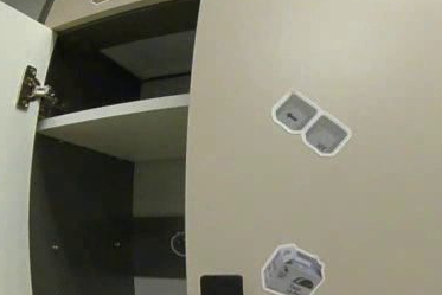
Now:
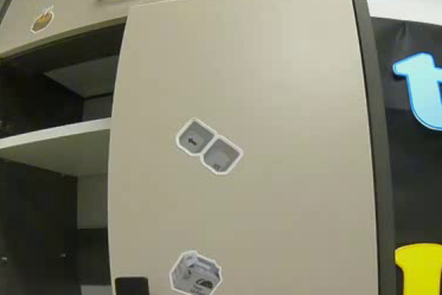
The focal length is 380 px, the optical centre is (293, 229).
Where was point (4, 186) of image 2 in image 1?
[56, 168]
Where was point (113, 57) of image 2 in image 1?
[185, 31]
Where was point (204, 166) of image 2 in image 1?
[306, 145]
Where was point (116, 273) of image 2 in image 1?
[198, 268]
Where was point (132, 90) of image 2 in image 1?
[216, 62]
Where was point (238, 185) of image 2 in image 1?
[344, 168]
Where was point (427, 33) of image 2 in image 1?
out of view
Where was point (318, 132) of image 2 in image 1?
[428, 115]
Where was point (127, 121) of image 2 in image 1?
[211, 95]
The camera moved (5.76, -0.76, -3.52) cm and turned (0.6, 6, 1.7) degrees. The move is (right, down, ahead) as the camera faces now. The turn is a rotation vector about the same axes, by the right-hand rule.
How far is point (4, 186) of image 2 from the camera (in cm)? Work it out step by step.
In image 1: (56, 168)
Lens distortion: too large to triangulate
Estimated depth: about 43.1 cm
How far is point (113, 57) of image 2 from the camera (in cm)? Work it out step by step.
In image 1: (185, 31)
Lens distortion: too large to triangulate
Estimated depth: about 47.3 cm
